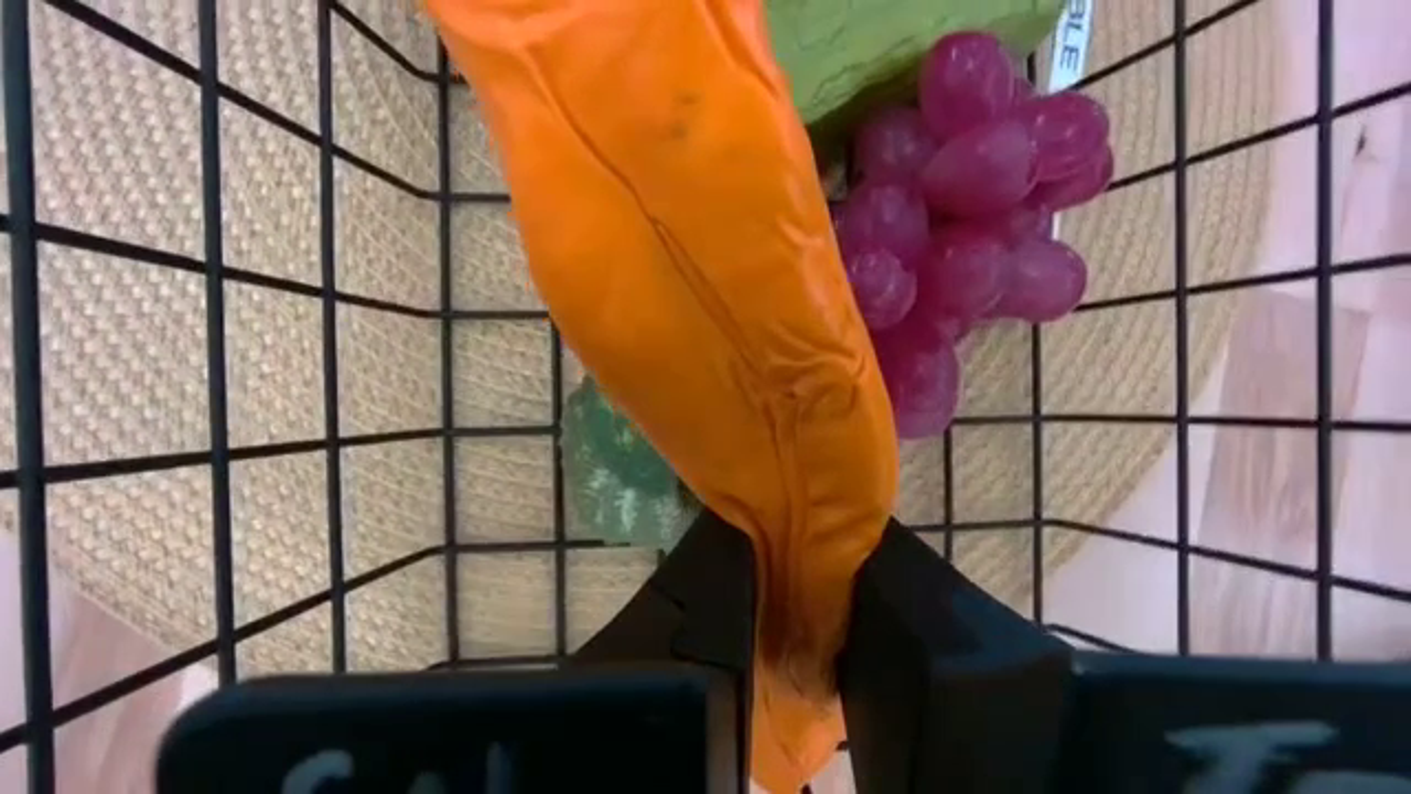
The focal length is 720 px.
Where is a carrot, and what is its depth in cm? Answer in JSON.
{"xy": [649, 135], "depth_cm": 6.8}
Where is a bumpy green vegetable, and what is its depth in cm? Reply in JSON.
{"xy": [633, 508], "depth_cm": 16.2}
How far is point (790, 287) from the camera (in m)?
0.071
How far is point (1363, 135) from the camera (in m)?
0.213
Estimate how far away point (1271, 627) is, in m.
0.211
